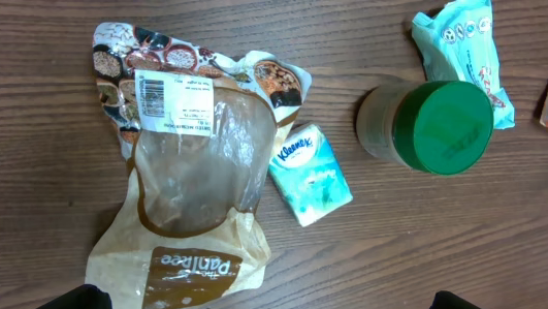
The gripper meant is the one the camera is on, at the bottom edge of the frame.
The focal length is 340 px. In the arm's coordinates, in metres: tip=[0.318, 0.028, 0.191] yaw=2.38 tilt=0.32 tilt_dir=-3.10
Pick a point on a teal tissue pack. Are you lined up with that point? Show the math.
Teal tissue pack: at (304, 170)
Spot straight below the gripper: (217, 183)
Gap right in the picture: about 0.072 m
Gap up in the picture: about 0.005 m
Picture right, in the arm's axes = (cos(yaw), sin(yaw)) = (cos(2.38), sin(2.38)) = (-0.724, 0.690)
Picture up, in the arm's axes = (-sin(yaw), cos(yaw)) = (-0.690, -0.724)
Move = gap right * picture right + gap up * picture up = 0.072 * (-0.724, 0.690) + 0.005 * (-0.690, -0.724) = (-0.056, 0.046) m
New position = tip + move = (0.318, 0.028) + (-0.056, 0.046) = (0.262, 0.074) m
Distance to move = sqrt((-0.056)^2 + 0.046^2) = 0.072 m
Lined up (within 0.02 m)? 0.072 >= 0.02, so no
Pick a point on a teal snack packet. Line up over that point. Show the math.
Teal snack packet: at (452, 35)
Spot straight below the gripper: (217, 183)
Gap right in the picture: about 0.198 m
Gap up in the picture: about 0.116 m
Picture right, in the arm's axes = (cos(yaw), sin(yaw)) = (cos(2.38), sin(2.38)) = (-0.724, 0.690)
Picture up, in the arm's axes = (-sin(yaw), cos(yaw)) = (-0.690, -0.724)
Move = gap right * picture right + gap up * picture up = 0.198 * (-0.724, 0.690) + 0.116 * (-0.690, -0.724) = (-0.223, 0.053) m
New position = tip + move = (0.318, 0.028) + (-0.223, 0.053) = (0.095, 0.081) m
Distance to move = sqrt((-0.223)^2 + 0.053^2) = 0.229 m
Lined up before moving (within 0.02 m)? 0.229 >= 0.02, so no
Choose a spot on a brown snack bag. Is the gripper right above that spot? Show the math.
Brown snack bag: at (201, 107)
Spot straight below the gripper: (217, 183)
Gap right in the picture: about -0.010 m
Gap up in the picture: about 0.054 m
Picture right, in the arm's axes = (cos(yaw), sin(yaw)) = (cos(2.38), sin(2.38)) = (-0.724, 0.690)
Picture up, in the arm's axes = (-sin(yaw), cos(yaw)) = (-0.690, -0.724)
Move = gap right * picture right + gap up * picture up = -0.010 * (-0.724, 0.690) + 0.054 * (-0.690, -0.724) = (-0.030, -0.046) m
New position = tip + move = (0.318, 0.028) + (-0.030, -0.046) = (0.288, -0.018) m
Distance to move = sqrt((-0.030)^2 + (-0.046)^2) = 0.055 m
Lined up (within 0.02 m)? 0.055 >= 0.02, so no
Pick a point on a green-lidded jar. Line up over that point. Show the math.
Green-lidded jar: at (424, 122)
Spot straight below the gripper: (217, 183)
Gap right in the picture: about 0.137 m
Gap up in the picture: about 0.046 m
Picture right, in the arm's axes = (cos(yaw), sin(yaw)) = (cos(2.38), sin(2.38)) = (-0.724, 0.690)
Picture up, in the arm's axes = (-sin(yaw), cos(yaw)) = (-0.690, -0.724)
Move = gap right * picture right + gap up * picture up = 0.137 * (-0.724, 0.690) + 0.046 * (-0.690, -0.724) = (-0.131, 0.061) m
New position = tip + move = (0.318, 0.028) + (-0.131, 0.061) = (0.187, 0.089) m
Distance to move = sqrt((-0.131)^2 + 0.061^2) = 0.145 m
Lined up before moving (within 0.02 m)? 0.145 >= 0.02, so no
